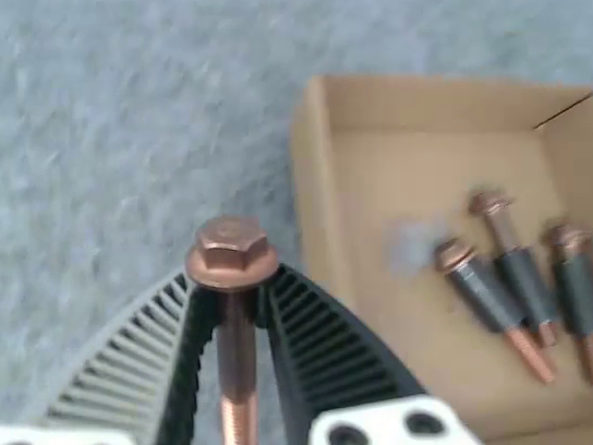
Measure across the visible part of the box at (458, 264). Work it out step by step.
Physical span ≈ 14.5 cm
Edge pixels: (458, 80), (458, 412)
Span in the image = 412 - 80 = 332 px
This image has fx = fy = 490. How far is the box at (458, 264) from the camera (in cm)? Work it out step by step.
Depth = focal length * physical span / span in the image = 490 * 14.5 / 332 = 21.4 cm
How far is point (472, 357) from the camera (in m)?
0.221
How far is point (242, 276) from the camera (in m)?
0.106
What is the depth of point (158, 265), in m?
0.217
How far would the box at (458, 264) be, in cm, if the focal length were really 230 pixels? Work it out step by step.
Depth = focal length * physical span / span in the image = 230 * 14.5 / 332 = 10.0 cm
